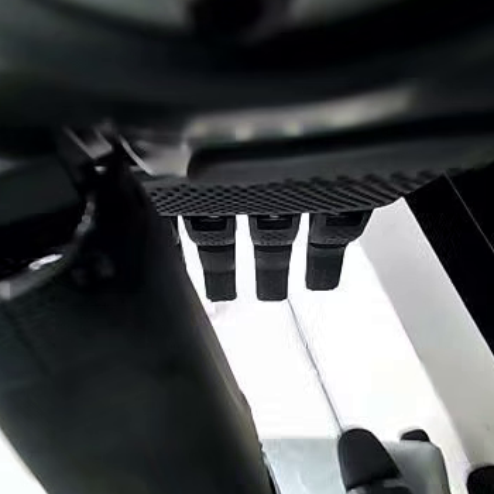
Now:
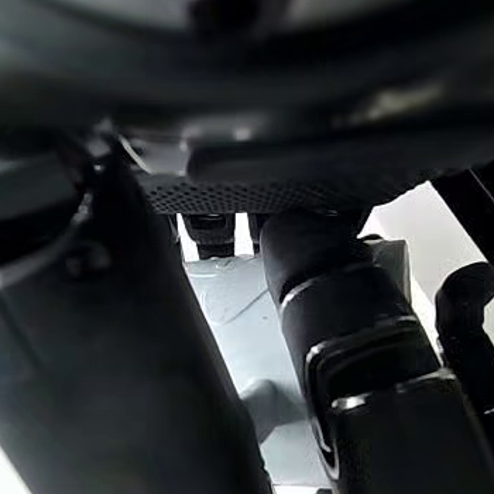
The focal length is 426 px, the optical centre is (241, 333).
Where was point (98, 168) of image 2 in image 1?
on the gripper
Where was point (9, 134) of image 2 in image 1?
on the gripper
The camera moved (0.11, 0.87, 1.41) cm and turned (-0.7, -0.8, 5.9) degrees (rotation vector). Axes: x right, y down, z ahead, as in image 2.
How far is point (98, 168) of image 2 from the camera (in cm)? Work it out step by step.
In image 1: it moves with the camera, so can't triangulate
Depth by eye: about 5.0 cm
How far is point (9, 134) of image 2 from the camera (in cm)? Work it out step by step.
In image 1: it moves with the camera, so can't triangulate
Depth by eye: about 4.6 cm
